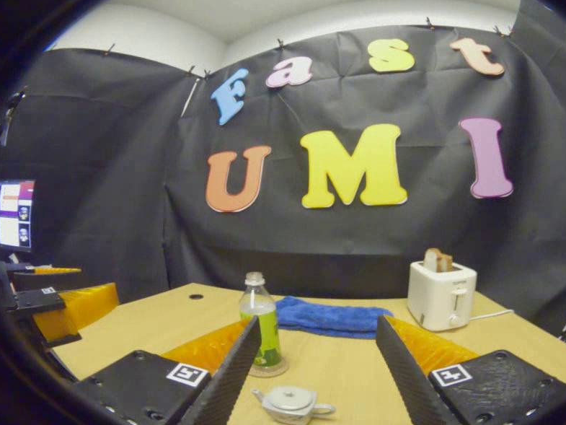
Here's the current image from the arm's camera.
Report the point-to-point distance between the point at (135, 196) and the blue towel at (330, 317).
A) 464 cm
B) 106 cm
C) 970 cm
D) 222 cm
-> B) 106 cm
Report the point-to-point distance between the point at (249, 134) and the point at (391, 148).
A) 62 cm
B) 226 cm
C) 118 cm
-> A) 62 cm
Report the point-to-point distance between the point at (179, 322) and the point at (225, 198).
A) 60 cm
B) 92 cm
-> A) 60 cm
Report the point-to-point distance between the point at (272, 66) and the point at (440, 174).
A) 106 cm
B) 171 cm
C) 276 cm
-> A) 106 cm
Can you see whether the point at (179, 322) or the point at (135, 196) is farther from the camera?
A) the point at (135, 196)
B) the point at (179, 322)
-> A) the point at (135, 196)
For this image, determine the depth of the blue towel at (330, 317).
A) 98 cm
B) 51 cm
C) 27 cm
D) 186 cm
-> B) 51 cm
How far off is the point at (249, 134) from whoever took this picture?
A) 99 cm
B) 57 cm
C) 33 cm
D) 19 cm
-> A) 99 cm
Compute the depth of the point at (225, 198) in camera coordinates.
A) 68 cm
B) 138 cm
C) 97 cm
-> C) 97 cm
